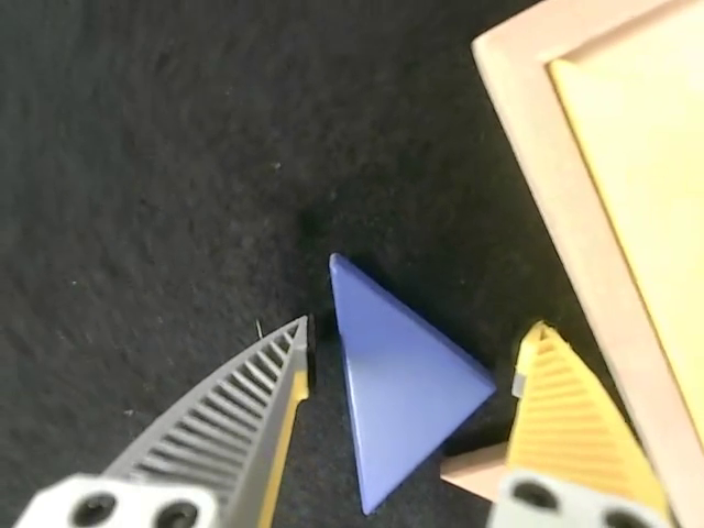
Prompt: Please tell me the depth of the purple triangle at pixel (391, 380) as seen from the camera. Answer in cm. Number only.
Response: 12.5

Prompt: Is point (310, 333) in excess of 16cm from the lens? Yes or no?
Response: no

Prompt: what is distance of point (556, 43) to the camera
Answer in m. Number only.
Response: 0.101

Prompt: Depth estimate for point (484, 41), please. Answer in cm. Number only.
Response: 10.2

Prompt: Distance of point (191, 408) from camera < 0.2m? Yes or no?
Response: yes

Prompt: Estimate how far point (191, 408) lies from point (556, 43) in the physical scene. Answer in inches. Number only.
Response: 4.0

